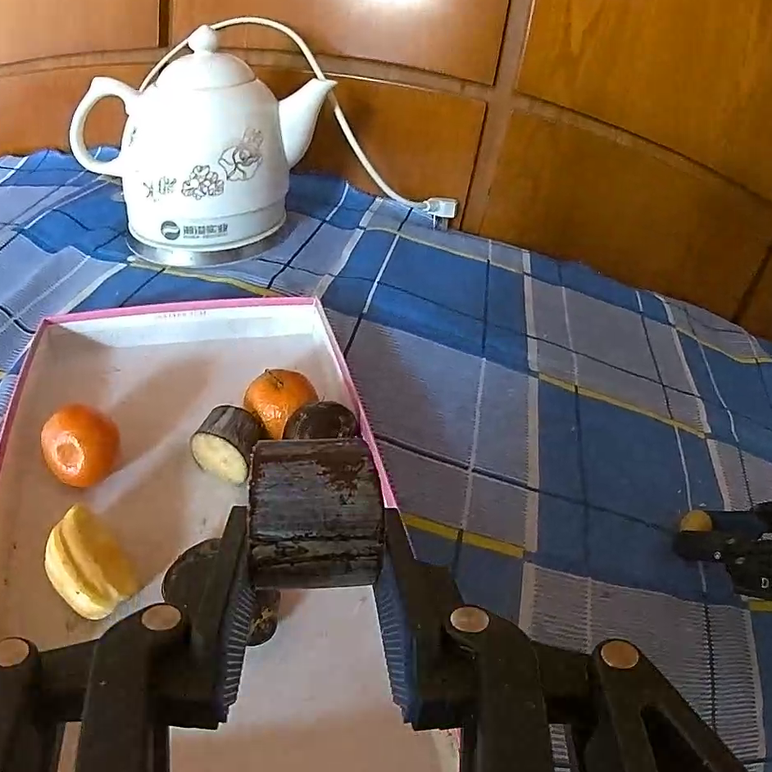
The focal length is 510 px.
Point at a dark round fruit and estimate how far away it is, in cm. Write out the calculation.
Pixel: (326, 419)
Edge pixels: (289, 421), (357, 419)
Apparent size = √((357 − 289)² + (421 − 419)²) = 68 px
Physical size ≈ 3.4 cm
Distance = focal length × physical size / apparent size = 510 × 3.4 / 68 = 25.5 cm
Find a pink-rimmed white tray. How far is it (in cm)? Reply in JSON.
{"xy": [313, 763], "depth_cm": 15.8}
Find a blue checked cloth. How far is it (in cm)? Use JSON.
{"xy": [550, 411], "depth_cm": 32.4}
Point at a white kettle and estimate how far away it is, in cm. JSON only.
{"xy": [208, 152], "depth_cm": 35.0}
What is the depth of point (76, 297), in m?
0.363
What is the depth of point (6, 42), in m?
0.495
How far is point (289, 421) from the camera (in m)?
0.241
